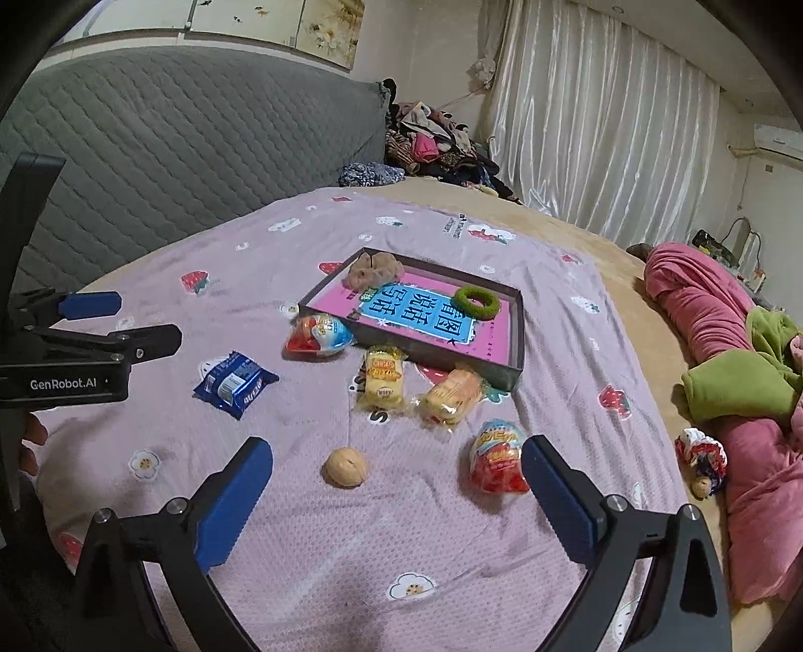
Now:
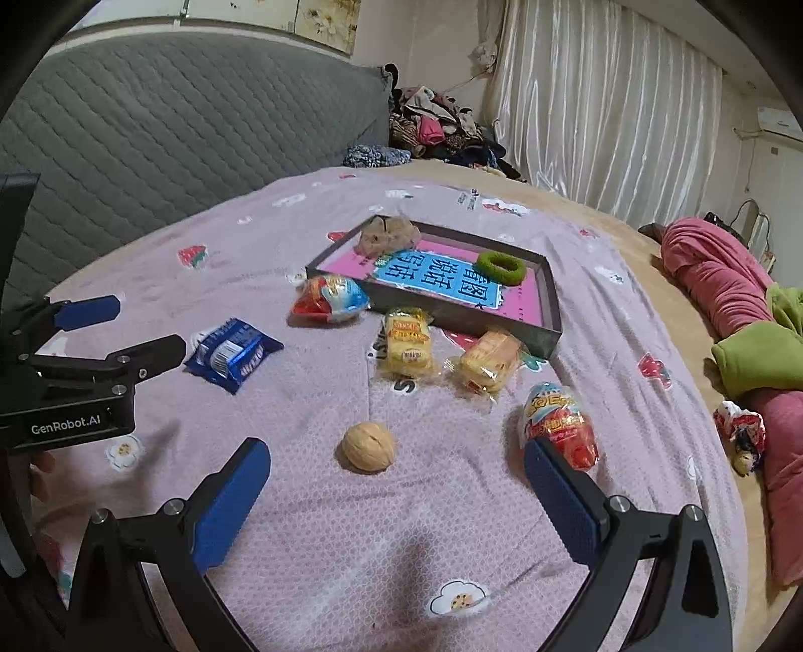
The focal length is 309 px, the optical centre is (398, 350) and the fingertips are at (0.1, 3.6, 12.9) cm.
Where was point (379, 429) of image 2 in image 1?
[354, 454]
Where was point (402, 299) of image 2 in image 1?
[383, 336]
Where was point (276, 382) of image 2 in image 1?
[273, 411]
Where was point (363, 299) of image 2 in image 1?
[347, 338]
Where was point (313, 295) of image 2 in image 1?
[304, 333]
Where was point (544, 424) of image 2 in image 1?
[487, 455]
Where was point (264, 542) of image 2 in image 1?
[264, 539]
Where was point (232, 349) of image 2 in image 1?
[236, 381]
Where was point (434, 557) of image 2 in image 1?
[393, 554]
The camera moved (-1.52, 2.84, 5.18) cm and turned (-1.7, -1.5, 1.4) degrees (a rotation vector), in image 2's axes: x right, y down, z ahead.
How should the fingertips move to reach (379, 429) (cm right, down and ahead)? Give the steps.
Same point in image 1: (354, 454)
Lens distortion: too large to triangulate
Estimated depth ≈ 19.3 cm
Right of the camera ≈ -1.3 cm
Down from the camera ≈ 5.1 cm
From the fingertips = (right, down, depth) - fingertips = (-1.3, 5.1, 19.3) - (0.1, 3.6, 12.9) = (-1.4, 1.5, 6.4) cm
If I closed now, would that point be between the fingertips? no
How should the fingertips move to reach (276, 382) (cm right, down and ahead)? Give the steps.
Same point in image 1: (273, 411)
Lens distortion: too large to triangulate
Estimated depth ≈ 24.6 cm
Right of the camera ≈ -10.3 cm
Down from the camera ≈ 2.7 cm
From the fingertips = (right, down, depth) - fingertips = (-10.3, 2.7, 24.6) - (0.1, 3.6, 12.9) = (-10.4, -0.9, 11.7) cm
If I closed now, would that point be between the fingertips? no
